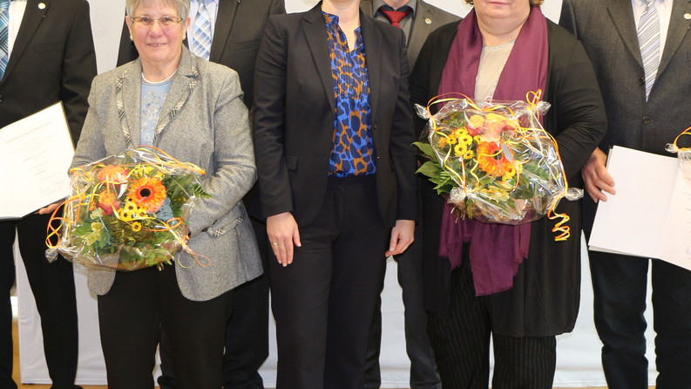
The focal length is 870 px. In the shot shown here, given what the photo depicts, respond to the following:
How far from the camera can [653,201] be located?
3.06 metres

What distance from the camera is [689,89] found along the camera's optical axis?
311cm

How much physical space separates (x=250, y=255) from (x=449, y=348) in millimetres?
822

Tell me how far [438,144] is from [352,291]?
60 centimetres

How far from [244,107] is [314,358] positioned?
0.87 m

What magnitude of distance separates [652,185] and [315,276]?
3.99ft

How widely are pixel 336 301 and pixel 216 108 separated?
0.76 metres

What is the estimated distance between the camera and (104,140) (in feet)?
9.46

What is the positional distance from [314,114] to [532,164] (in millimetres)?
704

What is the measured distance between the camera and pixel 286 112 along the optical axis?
9.34 feet

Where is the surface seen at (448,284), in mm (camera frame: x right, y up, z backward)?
(364, -320, -3097)

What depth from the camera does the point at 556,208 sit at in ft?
9.89

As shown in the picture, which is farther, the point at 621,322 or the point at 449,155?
the point at 621,322

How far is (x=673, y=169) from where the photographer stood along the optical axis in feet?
9.92

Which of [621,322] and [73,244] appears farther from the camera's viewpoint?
[621,322]

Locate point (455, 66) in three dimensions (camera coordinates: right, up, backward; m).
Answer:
(0.38, 0.44, -3.01)

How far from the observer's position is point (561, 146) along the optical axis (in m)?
2.92

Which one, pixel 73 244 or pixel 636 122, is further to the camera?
pixel 636 122

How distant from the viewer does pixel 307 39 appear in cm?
283

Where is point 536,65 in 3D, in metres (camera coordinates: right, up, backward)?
(0.64, 0.43, -2.93)

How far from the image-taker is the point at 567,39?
301 cm
